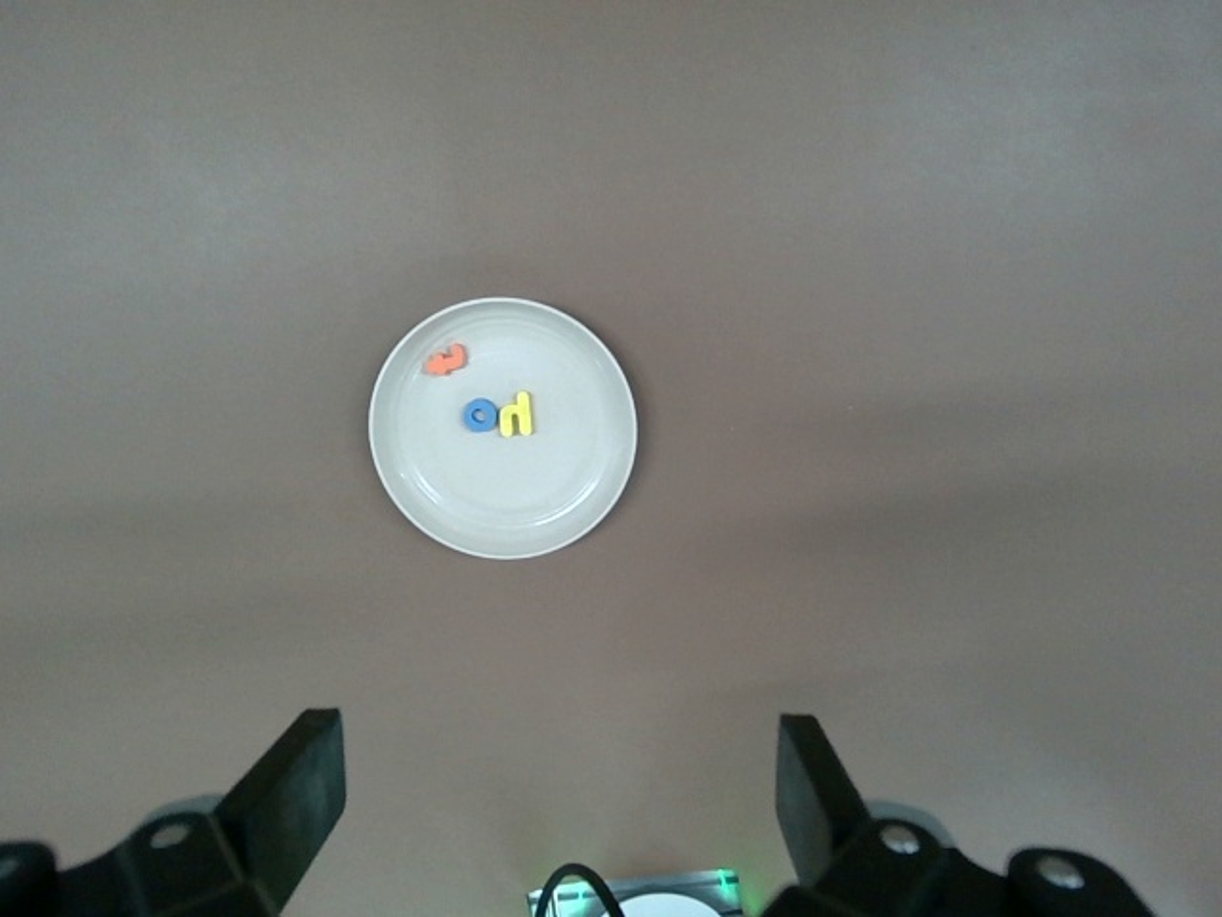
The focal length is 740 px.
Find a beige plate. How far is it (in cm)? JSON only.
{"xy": [499, 501], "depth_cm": 58.3}
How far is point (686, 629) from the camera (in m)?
0.620
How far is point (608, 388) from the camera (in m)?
0.557
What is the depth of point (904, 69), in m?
0.516
